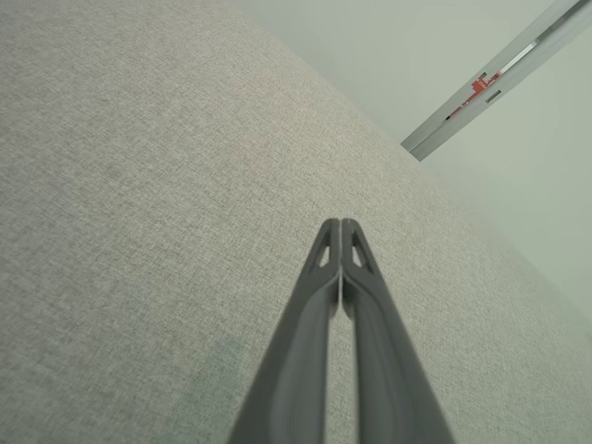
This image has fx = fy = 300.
Input: Report the depth value at point 134,354.
Output: Somewhere near 140 mm.
Input: What's the distance from my viewpoint to point 546,282?
Output: About 483 mm from the camera.
Input: I want to know how far point 60,33 is from the camera.
Output: 203 mm, roughly.
Input: How far does point 60,33 sit from point 338,180?
Output: The distance is about 224 mm.
